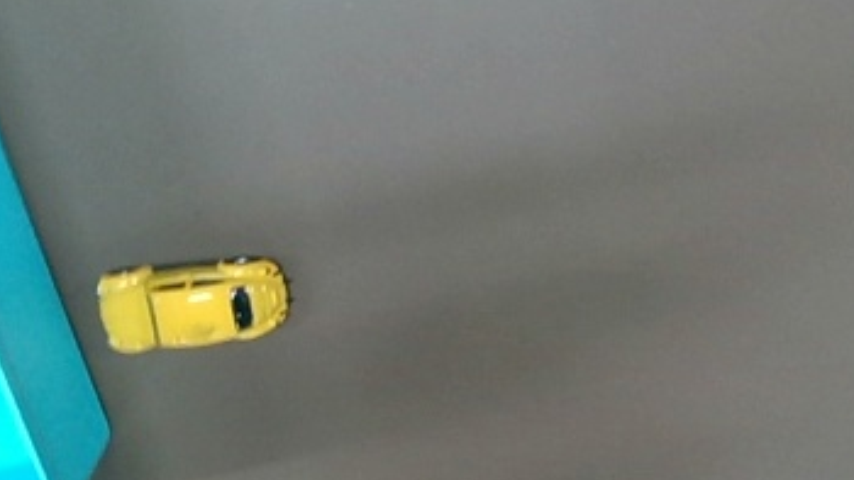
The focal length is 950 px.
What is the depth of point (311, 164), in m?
0.536
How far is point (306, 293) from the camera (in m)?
0.558
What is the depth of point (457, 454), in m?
0.596
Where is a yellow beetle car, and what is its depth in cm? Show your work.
Position in the image: (235, 298)
Opposite edges: (100, 313), (289, 295)
Apparent size = sqrt((289 - 100)^2 + (313 - 295)^2) = 190 px
Physical size ≈ 10.2 cm
Distance = focal length * physical size / apparent size = 950 * 10.2 / 190 = 51.0 cm
